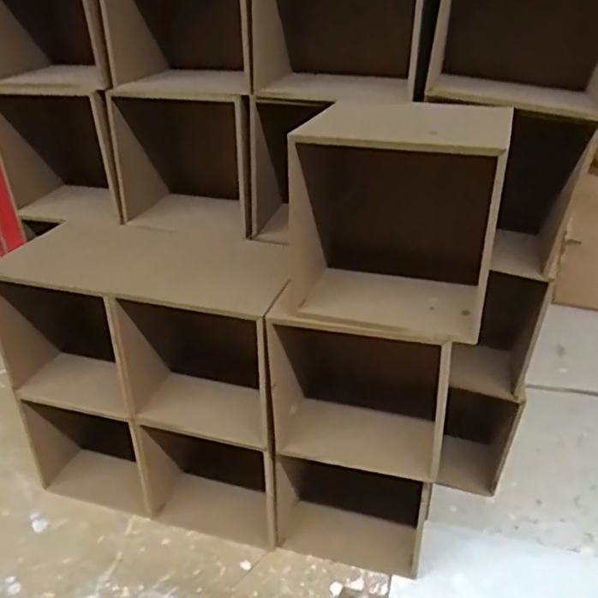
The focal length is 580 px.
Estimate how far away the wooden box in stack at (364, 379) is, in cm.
40.3
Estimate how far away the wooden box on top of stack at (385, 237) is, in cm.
36.7
